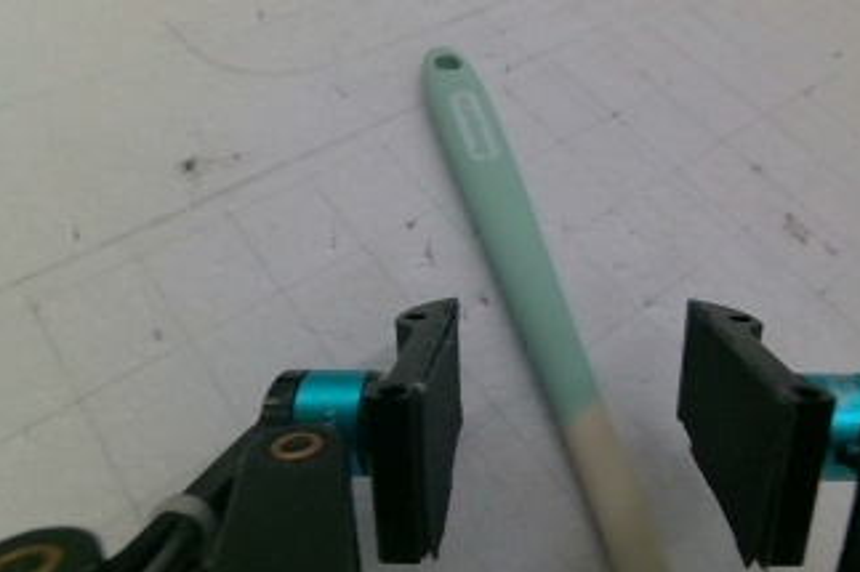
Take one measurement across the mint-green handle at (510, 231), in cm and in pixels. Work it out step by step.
Real size: about 1.3 cm
Edges: (484, 242), (536, 222)
Size in pixels = sqrt((536 - 484)^2 + (242 - 222)^2) = 56 px
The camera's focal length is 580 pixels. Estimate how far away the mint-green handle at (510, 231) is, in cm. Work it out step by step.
Depth = focal length * real size / size in pixels = 580 * 1.3 / 56 = 13.5 cm
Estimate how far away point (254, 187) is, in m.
0.132
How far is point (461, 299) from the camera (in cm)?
12.4
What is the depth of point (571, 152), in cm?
15.0
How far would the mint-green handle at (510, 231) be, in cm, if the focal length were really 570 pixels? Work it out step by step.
Depth = focal length * real size / size in pixels = 570 * 1.3 / 56 = 13.2 cm
